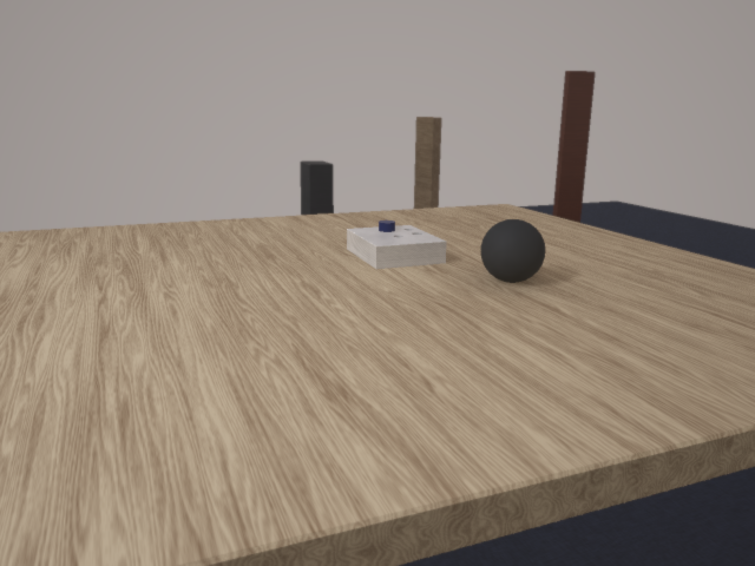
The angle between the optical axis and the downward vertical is 74°.
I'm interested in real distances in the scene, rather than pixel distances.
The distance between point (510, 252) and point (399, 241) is 15.1 cm.
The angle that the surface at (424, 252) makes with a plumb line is 0°.
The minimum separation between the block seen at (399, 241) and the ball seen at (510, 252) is 6.5 cm.
